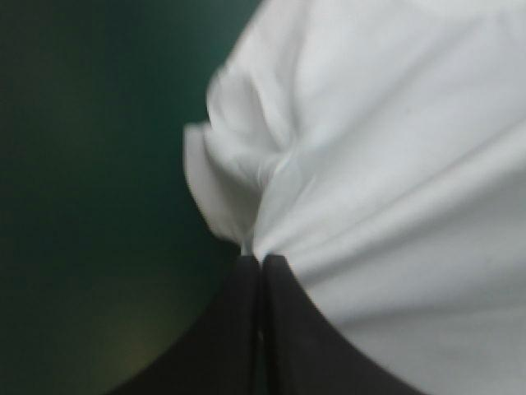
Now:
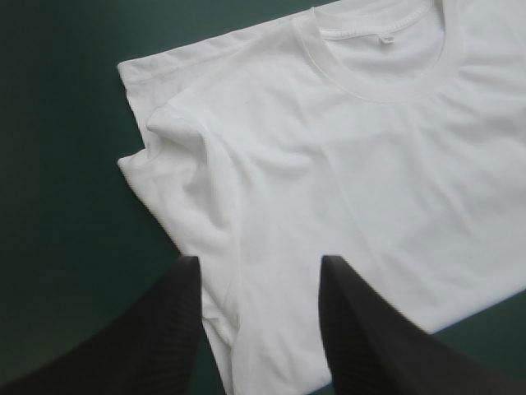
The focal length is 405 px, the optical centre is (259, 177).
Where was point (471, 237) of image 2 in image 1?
out of view
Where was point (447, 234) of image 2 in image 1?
out of view
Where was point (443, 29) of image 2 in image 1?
out of view
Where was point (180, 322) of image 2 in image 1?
on the gripper
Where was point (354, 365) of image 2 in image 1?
on the gripper
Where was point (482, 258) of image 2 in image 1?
out of view
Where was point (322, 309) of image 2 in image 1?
on the gripper
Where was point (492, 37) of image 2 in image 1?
out of view
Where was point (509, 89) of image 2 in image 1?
out of view
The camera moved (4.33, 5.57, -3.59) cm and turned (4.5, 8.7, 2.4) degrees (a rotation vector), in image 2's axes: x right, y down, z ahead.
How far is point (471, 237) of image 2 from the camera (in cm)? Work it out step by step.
Same point in image 1: out of view, so can't triangulate
Depth ≈ 37.2 cm
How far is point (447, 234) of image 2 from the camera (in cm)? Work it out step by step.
Same point in image 1: out of view, so can't triangulate
Depth ≈ 37.0 cm
